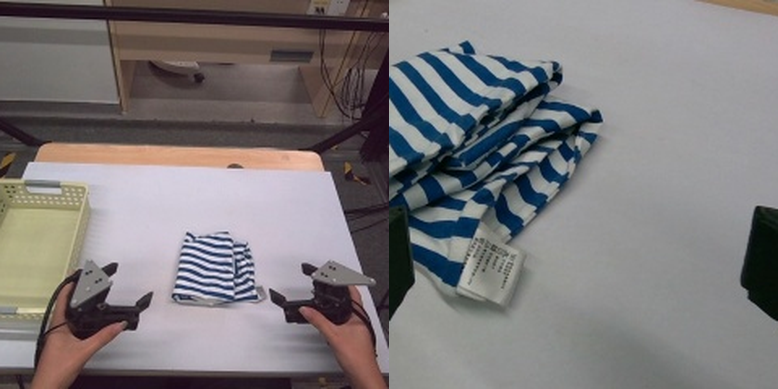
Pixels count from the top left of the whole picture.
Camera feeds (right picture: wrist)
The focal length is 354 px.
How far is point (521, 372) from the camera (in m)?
0.13
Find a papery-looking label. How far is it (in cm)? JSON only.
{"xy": [492, 272], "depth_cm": 14.6}
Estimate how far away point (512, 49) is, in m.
0.30
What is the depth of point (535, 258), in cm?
16.1
